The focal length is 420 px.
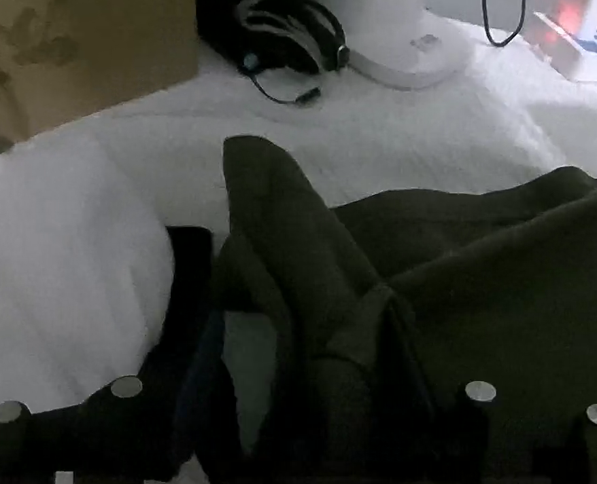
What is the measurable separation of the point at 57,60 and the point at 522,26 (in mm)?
335

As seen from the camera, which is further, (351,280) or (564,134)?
(564,134)

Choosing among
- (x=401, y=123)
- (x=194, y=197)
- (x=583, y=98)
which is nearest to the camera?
(x=194, y=197)

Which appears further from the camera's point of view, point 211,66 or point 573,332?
point 211,66

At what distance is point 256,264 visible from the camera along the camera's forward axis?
0.373 feet

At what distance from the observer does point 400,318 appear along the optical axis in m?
0.10

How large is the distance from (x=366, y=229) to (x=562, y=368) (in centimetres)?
8.3

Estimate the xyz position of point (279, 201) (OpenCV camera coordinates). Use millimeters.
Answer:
(-5, -12, 119)

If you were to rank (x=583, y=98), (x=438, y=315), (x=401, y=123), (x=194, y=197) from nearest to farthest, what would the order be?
1. (x=438, y=315)
2. (x=194, y=197)
3. (x=401, y=123)
4. (x=583, y=98)

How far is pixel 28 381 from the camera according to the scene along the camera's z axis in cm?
8.9

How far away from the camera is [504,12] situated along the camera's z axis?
27.1 cm

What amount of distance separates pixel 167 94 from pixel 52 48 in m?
0.07

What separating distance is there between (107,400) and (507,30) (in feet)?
1.18

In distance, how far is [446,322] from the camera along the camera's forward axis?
0.12 metres

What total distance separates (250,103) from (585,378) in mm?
182

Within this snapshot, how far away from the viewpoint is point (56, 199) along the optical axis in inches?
3.94

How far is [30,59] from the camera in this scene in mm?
135

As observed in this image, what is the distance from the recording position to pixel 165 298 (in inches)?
4.46

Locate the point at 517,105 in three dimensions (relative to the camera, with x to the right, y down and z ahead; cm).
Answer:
(13.4, -8.1, 22.0)

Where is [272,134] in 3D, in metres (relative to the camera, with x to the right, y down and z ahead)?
(-0.012, -0.048, 0.182)

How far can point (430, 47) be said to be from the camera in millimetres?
229

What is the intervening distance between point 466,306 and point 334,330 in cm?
4.5
